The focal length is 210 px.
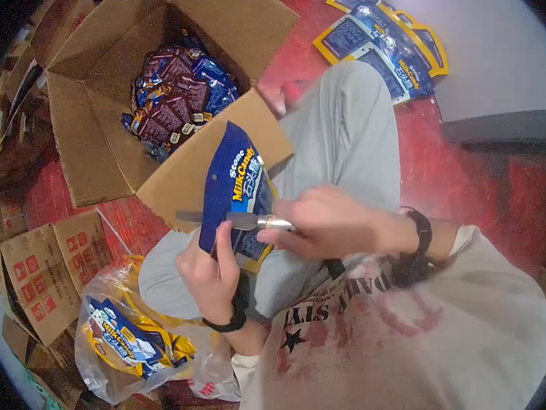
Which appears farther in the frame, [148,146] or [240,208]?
[148,146]

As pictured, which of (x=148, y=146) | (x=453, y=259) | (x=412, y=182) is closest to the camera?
(x=453, y=259)

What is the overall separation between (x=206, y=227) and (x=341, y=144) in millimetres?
262

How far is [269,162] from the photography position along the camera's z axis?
0.39 meters

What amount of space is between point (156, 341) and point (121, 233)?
1.287 feet

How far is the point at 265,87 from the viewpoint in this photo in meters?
0.54

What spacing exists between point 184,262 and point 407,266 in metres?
0.28

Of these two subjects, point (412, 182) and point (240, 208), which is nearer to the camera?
point (240, 208)

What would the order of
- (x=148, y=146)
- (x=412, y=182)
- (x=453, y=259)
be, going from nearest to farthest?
(x=453, y=259)
(x=148, y=146)
(x=412, y=182)

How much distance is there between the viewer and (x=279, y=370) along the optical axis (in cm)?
23.1

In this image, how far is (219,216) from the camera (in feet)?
0.82

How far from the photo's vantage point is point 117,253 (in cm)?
59.6

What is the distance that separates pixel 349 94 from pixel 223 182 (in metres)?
0.24

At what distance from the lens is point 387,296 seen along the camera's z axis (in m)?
0.24

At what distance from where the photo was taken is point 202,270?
0.717 ft

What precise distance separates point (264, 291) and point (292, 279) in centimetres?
7.0

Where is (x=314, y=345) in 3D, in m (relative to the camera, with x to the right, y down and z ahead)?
(0.055, 0.193, 0.236)

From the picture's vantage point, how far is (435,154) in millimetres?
536

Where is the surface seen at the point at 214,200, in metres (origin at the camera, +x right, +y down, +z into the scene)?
(-0.071, -0.006, 0.247)

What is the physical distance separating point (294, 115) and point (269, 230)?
27.0cm

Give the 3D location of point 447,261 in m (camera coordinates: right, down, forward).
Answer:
(0.252, 0.081, 0.217)

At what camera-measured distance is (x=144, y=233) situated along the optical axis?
58.8 cm
